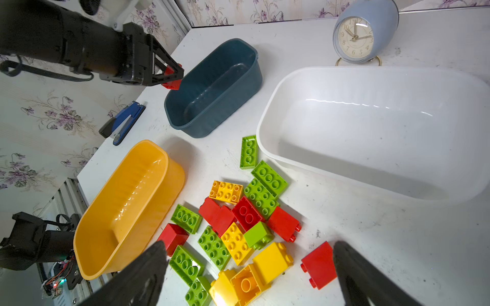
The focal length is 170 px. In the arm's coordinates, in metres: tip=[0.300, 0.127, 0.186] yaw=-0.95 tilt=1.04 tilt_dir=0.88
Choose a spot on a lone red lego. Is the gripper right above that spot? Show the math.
Lone red lego: pixel (317, 265)
Spot straight below the gripper: (298, 252)
Error right in the picture ≈ 0.026 m
Error up in the picture ≈ -0.012 m
Picture right, in the arm's axes = (cos(yaw), sin(yaw)) = (cos(-0.95), sin(-0.95)) = (0.582, -0.813)
Picture up, in the arm's axes = (-sin(yaw), cos(yaw)) = (0.813, 0.582)
Move = error right · picture right + error up · picture up = 0.026 · (0.582, -0.813) + (-0.012) · (0.813, 0.582) = (0.005, -0.028) m
New position = tip + move = (0.300, 0.127) + (0.005, -0.028) = (0.305, 0.099) m
Distance to move = √(0.005² + (-0.028)²) = 0.028 m
Lined up (within 0.02 m)? 0.028 ≥ 0.02, so no
